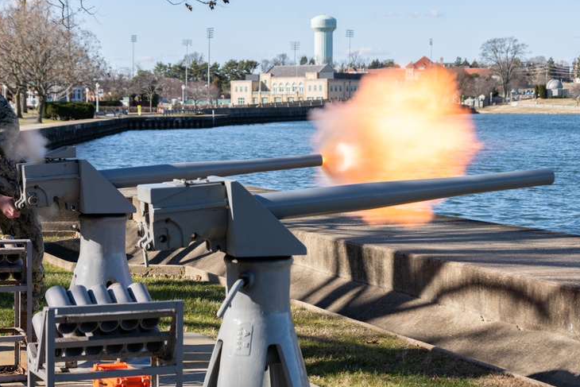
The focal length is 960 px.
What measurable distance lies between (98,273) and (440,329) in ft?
10.5

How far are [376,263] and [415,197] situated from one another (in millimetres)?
4513

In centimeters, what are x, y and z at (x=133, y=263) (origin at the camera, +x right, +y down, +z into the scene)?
(-195, 87, 1197)

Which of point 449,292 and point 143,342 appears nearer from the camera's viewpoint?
point 143,342

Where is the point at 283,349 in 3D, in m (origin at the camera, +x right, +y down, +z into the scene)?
(-0.03, 0.76, 4.68)

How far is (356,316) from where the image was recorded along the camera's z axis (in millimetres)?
9524

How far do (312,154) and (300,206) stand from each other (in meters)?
4.47

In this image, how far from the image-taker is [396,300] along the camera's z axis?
937 centimetres

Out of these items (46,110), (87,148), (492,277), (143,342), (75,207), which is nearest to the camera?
(143,342)

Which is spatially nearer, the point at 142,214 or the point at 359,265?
the point at 142,214

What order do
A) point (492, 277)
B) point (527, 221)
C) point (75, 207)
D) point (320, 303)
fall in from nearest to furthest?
point (75, 207)
point (492, 277)
point (320, 303)
point (527, 221)

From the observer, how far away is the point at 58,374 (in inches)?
193

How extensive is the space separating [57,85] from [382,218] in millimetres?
66367

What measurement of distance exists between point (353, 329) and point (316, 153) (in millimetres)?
2084

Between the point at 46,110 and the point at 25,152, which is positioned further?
the point at 46,110

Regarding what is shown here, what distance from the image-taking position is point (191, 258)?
41.0 ft

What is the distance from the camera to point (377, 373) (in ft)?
23.0

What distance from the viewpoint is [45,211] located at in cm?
639

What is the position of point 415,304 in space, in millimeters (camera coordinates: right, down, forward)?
(1191, 1052, 9108)

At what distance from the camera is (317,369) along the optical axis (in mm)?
7101

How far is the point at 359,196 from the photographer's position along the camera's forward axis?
5.26 meters

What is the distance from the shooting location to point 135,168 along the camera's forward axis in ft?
22.8

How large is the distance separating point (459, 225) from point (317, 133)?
2.47 m
